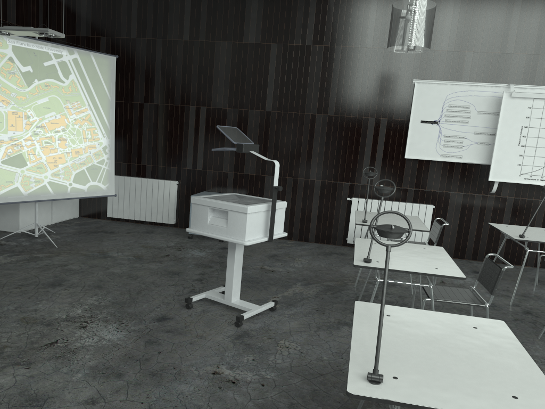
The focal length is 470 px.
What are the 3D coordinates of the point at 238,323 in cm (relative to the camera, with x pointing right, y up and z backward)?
(-26, -89, -354)

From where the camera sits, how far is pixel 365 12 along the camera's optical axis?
606 centimetres

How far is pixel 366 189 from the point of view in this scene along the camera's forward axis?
20.7ft

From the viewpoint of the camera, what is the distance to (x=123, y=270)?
15.5ft

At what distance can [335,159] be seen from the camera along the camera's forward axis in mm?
6334

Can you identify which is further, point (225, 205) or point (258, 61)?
point (258, 61)

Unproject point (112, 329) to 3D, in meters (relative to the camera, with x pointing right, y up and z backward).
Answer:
(-1.14, -0.89, -3.35)

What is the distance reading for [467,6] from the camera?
5835mm

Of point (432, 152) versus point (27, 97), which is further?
point (432, 152)

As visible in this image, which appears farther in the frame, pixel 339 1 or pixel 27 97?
pixel 339 1

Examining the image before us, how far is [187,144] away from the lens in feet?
21.9

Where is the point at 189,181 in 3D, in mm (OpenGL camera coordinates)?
(-1184, 324, -6752)

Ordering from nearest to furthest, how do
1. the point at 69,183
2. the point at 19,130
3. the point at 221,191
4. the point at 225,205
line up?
the point at 225,205
the point at 19,130
the point at 69,183
the point at 221,191

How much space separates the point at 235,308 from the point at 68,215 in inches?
159

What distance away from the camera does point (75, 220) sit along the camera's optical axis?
6927 mm

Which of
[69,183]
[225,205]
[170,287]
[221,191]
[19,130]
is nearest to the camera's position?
[225,205]

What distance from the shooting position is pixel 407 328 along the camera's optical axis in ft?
6.76

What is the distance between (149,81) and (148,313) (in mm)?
4034

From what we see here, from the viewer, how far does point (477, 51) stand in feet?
19.2

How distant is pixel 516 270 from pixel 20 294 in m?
5.50

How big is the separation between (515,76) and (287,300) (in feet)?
13.3

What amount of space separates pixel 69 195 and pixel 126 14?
2742mm

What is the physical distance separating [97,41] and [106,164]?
195 centimetres
